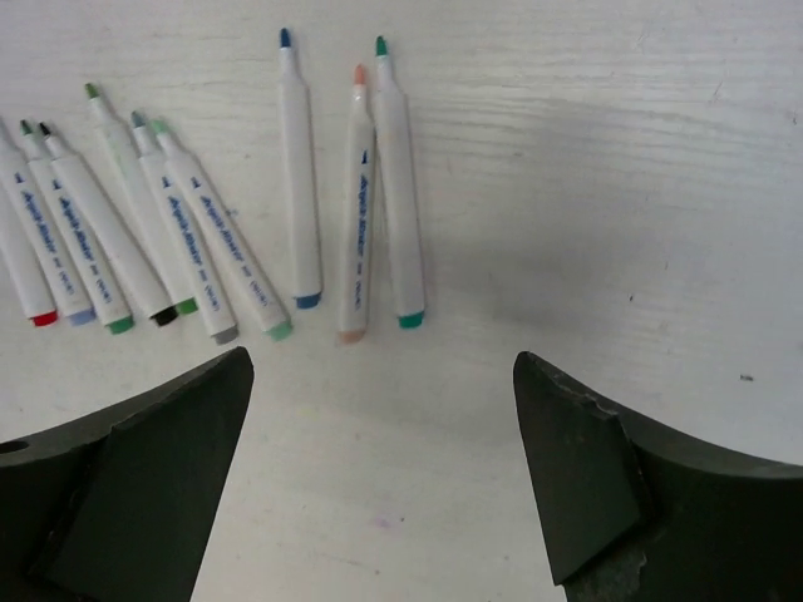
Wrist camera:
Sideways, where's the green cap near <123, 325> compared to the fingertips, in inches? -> My estimate is 5.5 in to the left.
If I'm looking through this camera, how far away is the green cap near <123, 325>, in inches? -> About 10.1 in from the camera.
